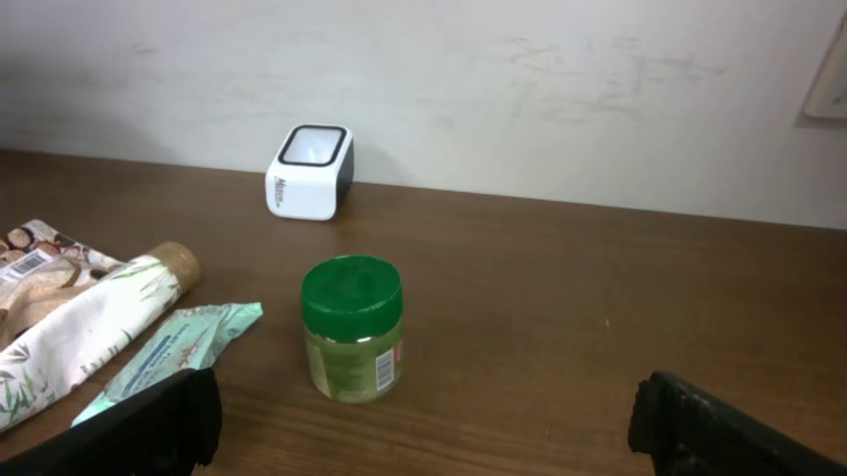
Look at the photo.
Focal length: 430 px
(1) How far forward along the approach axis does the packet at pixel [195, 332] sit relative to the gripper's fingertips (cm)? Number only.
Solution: 17.4
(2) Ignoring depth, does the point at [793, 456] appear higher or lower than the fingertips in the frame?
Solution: lower
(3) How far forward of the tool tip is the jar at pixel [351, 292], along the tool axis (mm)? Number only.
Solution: 162
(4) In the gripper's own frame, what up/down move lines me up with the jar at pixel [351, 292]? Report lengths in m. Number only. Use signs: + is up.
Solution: -0.075
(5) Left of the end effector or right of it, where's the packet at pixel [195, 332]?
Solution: left
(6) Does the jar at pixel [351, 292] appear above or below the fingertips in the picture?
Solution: above
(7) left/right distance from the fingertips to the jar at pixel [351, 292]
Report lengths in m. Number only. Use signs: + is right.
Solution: -0.045
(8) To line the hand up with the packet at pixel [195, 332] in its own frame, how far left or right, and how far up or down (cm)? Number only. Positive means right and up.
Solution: (-16.0, -11.6)
